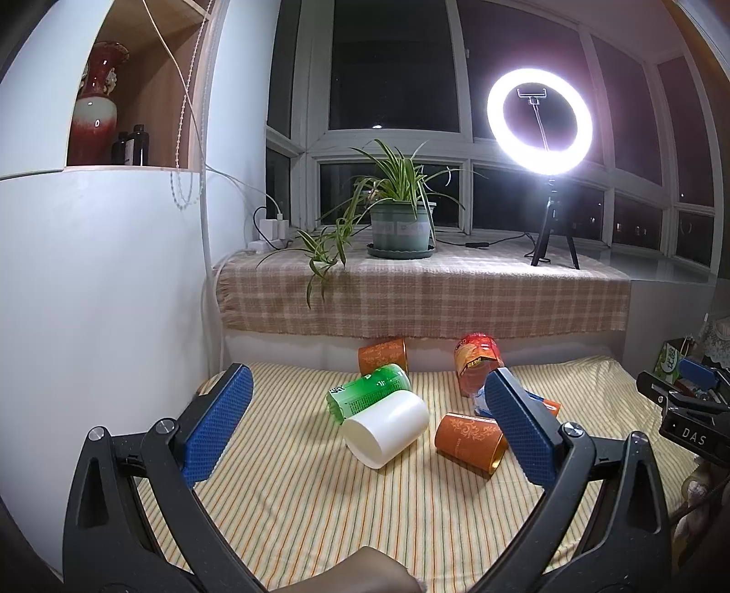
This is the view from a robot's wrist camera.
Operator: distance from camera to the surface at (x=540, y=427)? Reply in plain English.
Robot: The surface at (x=540, y=427) is at a depth of 6.6 centimetres.
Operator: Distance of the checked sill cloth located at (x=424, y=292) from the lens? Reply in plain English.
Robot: In this image, the depth of the checked sill cloth located at (x=424, y=292) is roughly 48.1 centimetres.
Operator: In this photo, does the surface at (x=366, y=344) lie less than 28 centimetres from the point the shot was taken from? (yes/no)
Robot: no
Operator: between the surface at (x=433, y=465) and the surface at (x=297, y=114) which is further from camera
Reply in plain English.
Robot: Between the surface at (x=433, y=465) and the surface at (x=297, y=114), the more distant from the lens is the surface at (x=297, y=114).
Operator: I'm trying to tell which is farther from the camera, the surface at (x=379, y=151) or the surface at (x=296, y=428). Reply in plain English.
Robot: Of the surface at (x=379, y=151) and the surface at (x=296, y=428), the more remote from the camera is the surface at (x=379, y=151).
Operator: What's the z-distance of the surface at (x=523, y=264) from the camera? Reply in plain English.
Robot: The surface at (x=523, y=264) is at a depth of 52.8 centimetres.
